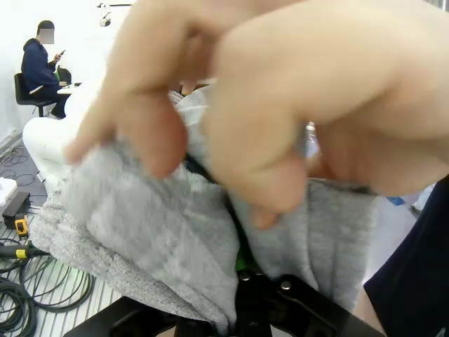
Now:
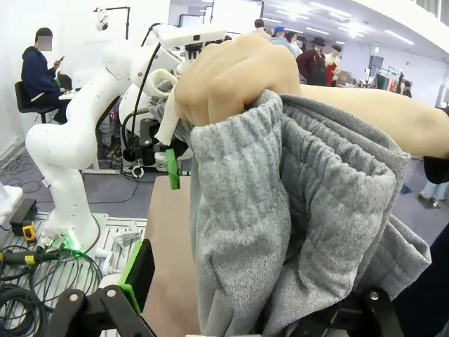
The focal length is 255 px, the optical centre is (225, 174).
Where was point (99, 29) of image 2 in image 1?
[102, 25]
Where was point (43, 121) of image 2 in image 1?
[41, 115]
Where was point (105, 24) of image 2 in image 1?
[108, 20]
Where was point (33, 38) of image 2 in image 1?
[35, 30]
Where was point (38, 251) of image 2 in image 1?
[29, 246]
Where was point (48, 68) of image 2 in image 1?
[49, 61]
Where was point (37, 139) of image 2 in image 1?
[34, 133]
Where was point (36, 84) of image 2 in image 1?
[36, 77]
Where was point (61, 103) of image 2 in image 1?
[60, 97]
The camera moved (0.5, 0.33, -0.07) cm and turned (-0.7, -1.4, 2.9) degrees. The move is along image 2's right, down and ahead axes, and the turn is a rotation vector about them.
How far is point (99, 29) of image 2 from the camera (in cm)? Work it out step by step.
Match in image 1: (102, 25)
Lens distortion: too large to triangulate
Depth by eye ~ 187.0 cm
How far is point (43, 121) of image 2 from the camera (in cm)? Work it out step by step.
Match in image 1: (41, 115)
Lens distortion: too large to triangulate
Depth by eye ~ 223.1 cm
